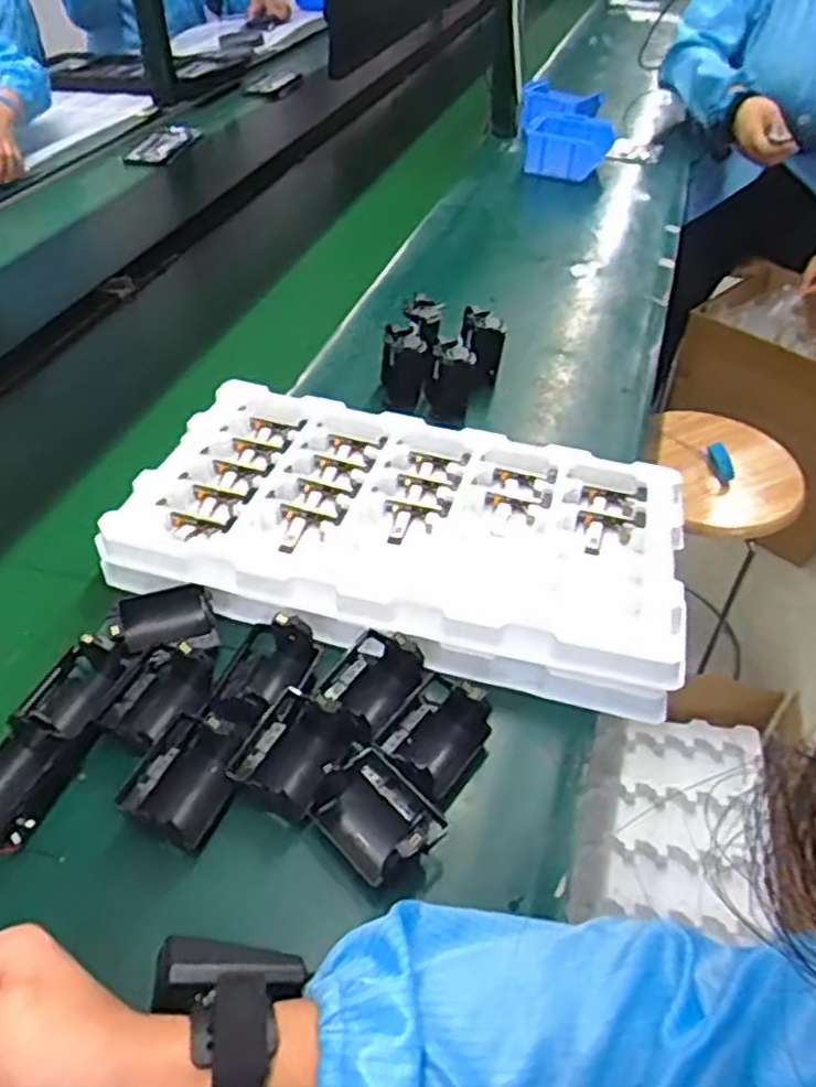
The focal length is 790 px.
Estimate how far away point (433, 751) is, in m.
0.496
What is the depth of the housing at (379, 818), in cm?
47.1
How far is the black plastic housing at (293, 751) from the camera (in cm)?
49.7
